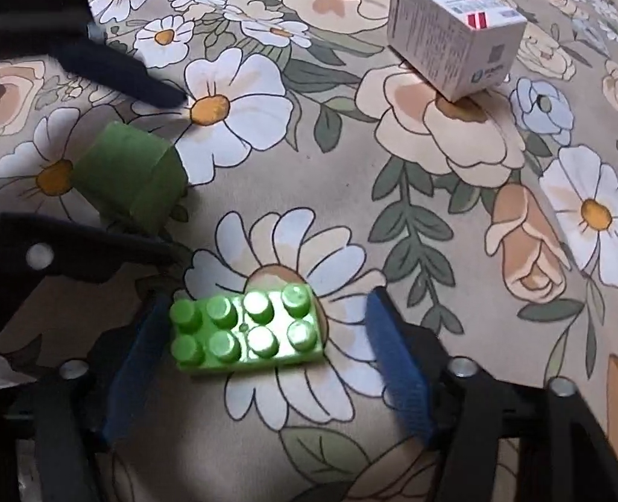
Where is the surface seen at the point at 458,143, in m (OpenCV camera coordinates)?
(0.069, -0.046, 0.152)

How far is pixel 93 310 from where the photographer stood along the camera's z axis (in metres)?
0.114

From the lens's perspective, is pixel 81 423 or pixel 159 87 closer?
pixel 81 423

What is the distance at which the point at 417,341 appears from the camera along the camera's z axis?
0.311 feet

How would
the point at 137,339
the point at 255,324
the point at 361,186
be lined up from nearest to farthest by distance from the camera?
the point at 137,339, the point at 255,324, the point at 361,186

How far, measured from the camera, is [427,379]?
8.1cm

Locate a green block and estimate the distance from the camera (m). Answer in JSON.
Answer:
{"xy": [132, 175], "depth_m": 0.110}

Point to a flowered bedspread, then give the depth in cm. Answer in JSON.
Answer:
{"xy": [451, 202], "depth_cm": 14.0}

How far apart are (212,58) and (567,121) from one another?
203 mm

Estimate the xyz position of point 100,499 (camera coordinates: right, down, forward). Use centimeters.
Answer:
(-3.3, 4.4, 4.4)

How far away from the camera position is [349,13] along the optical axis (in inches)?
7.36

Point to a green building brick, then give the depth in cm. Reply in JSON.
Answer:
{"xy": [249, 332], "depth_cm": 10.6}

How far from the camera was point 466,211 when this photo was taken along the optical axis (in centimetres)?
13.9

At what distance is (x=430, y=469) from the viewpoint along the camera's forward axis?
97 millimetres

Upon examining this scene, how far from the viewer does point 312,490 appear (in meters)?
0.094

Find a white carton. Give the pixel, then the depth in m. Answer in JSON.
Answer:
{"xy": [454, 34], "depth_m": 0.131}

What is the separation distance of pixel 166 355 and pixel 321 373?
0.049 metres

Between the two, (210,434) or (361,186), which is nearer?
(210,434)

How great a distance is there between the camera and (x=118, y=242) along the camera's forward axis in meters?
0.101

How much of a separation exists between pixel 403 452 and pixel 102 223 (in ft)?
0.438
